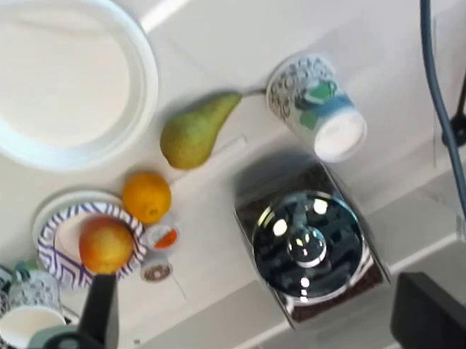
How far is the paper cup @ x=310, y=103 from me, looking through this camera?
A) 117 centimetres
B) 57 centimetres
C) 240 centimetres
B
gripper aperture needed for the pear?
A) 5 centimetres
B) 11 centimetres
A
How long would the pear be if I held it up to a ruler?
A) 3 centimetres
B) 9 centimetres
C) 5 centimetres
B
Compute the real length of the paper cup @ x=310, y=103.
A) 7 centimetres
B) 26 centimetres
C) 50 centimetres
D) 14 centimetres
D
Depth reading at the white plate @ x=57, y=75?
A) 119 centimetres
B) 170 centimetres
C) 59 centimetres
D) 83 centimetres
C
